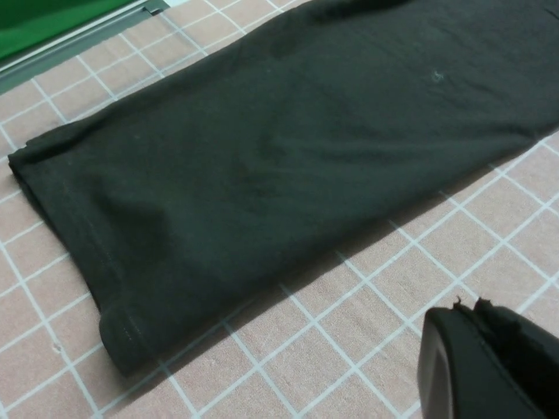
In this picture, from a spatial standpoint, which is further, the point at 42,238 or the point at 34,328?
the point at 42,238

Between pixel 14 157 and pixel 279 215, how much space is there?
0.722 ft

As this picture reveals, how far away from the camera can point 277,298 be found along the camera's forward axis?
36.5 centimetres

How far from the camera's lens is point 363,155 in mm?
417

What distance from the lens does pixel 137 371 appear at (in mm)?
340

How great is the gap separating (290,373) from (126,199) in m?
0.18

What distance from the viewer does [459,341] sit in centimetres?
10.0

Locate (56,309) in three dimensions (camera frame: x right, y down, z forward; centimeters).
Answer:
(-15.7, 7.1, 36.6)

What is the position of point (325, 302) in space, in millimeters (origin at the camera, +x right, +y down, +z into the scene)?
(32, 64, 363)

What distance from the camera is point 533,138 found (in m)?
0.43

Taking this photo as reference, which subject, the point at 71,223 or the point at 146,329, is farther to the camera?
the point at 71,223

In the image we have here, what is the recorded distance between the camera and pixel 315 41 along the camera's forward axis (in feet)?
1.63

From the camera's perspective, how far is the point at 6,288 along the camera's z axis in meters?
0.38

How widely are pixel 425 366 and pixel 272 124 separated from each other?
13.56 inches

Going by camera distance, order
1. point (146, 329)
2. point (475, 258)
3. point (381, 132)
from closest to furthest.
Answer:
point (146, 329) < point (475, 258) < point (381, 132)

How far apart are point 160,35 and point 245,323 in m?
0.32

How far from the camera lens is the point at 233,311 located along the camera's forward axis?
0.36 meters

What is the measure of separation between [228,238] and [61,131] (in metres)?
0.18

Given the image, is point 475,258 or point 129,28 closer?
point 475,258

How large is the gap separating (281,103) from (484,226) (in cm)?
19.1

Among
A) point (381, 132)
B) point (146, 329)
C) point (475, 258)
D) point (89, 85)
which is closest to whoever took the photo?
point (146, 329)

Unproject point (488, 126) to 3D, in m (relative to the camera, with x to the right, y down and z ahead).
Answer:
(0.172, -0.068, 0.441)

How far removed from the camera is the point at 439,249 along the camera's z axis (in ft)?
1.26
